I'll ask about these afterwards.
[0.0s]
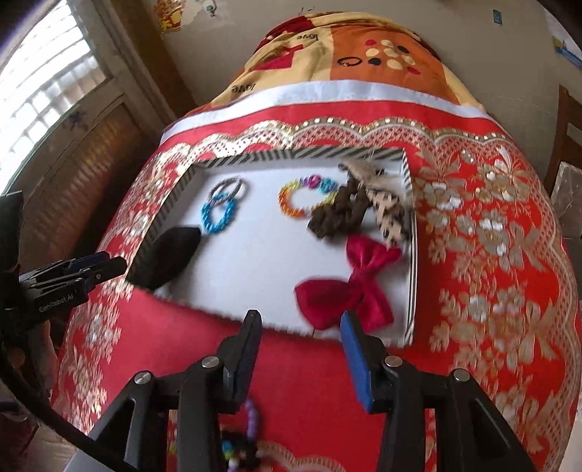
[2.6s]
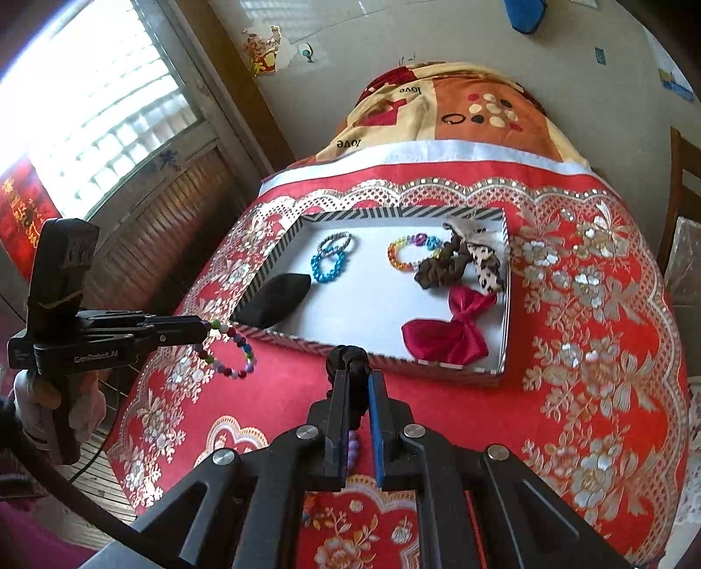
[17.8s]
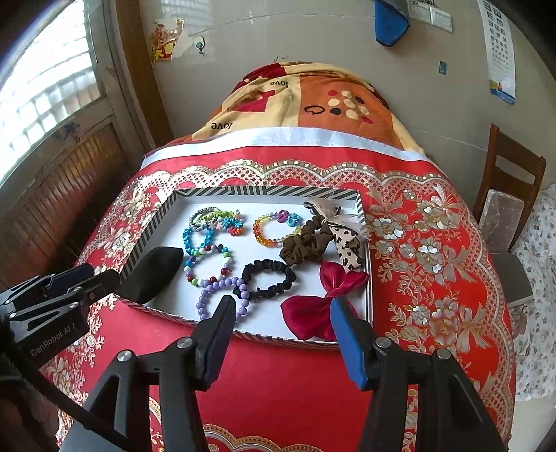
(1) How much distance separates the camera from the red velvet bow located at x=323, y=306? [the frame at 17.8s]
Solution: That's 213 millimetres.
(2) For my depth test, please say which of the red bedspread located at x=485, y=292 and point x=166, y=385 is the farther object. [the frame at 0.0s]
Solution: The red bedspread located at x=485, y=292 is the more distant one.
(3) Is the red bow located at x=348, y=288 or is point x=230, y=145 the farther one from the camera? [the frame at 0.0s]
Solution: Point x=230, y=145 is the more distant one.
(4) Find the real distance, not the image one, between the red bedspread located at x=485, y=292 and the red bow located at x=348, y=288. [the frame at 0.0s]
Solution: Roughly 144 millimetres in a straight line.
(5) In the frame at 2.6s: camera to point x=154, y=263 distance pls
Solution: Somewhere near 537 millimetres.
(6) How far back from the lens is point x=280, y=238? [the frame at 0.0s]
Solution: About 262 millimetres.
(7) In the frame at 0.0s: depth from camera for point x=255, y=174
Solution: 344 millimetres.
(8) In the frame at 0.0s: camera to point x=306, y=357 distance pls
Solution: I'd say 183 millimetres.
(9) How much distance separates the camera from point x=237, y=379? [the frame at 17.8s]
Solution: I'd estimate 191 millimetres.
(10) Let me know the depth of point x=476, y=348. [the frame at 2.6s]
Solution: It's 211 millimetres away.
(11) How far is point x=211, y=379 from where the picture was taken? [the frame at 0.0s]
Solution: The depth is 64 millimetres.
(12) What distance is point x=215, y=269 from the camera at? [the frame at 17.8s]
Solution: That's 282 millimetres.
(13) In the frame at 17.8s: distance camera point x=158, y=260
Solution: Estimated at 260 millimetres.
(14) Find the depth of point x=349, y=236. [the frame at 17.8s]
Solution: About 230 millimetres.
